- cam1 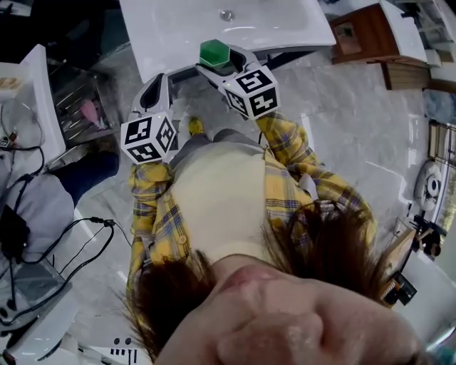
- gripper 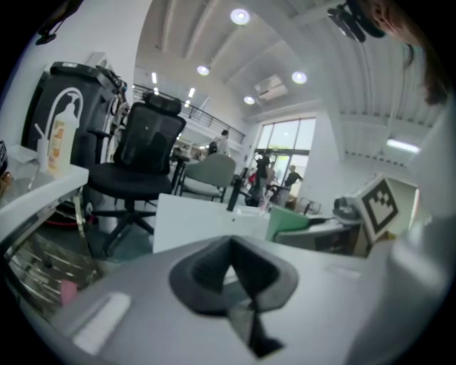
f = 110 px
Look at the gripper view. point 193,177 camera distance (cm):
84.3
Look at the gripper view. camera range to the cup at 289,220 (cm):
13.8
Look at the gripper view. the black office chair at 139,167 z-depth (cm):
71.5
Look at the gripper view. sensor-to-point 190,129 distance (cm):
493.2
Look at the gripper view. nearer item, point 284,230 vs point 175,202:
point 284,230
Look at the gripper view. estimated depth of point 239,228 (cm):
41.2
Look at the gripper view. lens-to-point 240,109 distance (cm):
606.5
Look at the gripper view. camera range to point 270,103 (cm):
503.3
